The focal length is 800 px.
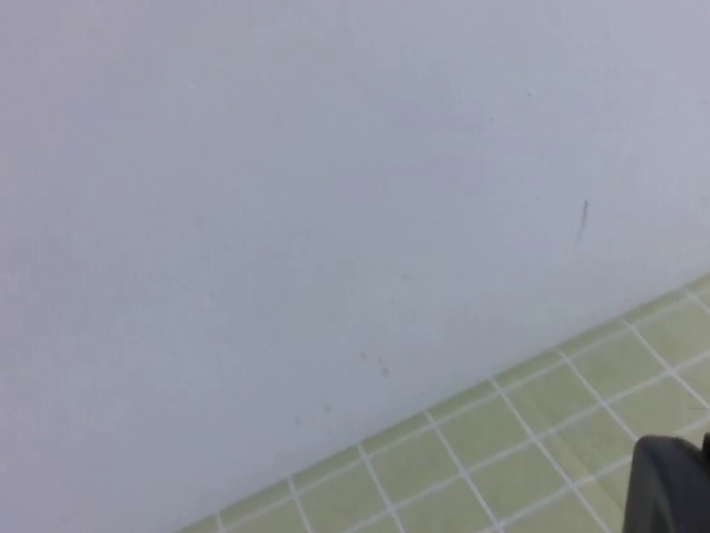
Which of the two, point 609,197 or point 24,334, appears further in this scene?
point 609,197

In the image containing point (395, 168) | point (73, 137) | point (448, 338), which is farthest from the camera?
point (448, 338)

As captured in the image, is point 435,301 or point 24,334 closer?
point 24,334

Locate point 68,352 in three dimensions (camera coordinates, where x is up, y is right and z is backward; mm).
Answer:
(-45, -147, -416)

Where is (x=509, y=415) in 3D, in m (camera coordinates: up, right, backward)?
(-0.103, 0.107, -0.549)

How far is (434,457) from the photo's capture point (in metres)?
0.538

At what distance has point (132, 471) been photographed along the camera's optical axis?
0.491m

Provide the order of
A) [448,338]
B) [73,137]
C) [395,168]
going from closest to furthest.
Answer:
[73,137], [395,168], [448,338]

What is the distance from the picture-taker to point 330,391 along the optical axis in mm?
520

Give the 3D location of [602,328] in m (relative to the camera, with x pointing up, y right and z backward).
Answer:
(-0.046, 0.181, -0.583)

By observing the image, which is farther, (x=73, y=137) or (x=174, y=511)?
(x=174, y=511)

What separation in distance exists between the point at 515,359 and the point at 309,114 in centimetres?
26.4

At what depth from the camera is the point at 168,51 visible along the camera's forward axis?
1.122 feet

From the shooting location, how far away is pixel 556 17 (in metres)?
0.412

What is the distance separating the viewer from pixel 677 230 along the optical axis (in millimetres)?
545

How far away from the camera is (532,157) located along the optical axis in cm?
46.4

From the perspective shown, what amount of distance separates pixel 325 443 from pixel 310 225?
183 millimetres

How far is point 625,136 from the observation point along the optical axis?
0.480m

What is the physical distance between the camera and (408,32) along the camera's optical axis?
385mm

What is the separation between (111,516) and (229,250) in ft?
0.673

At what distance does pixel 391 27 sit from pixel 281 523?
0.327 metres

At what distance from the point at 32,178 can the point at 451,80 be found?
0.204 metres

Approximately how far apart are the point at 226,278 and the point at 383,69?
0.136m
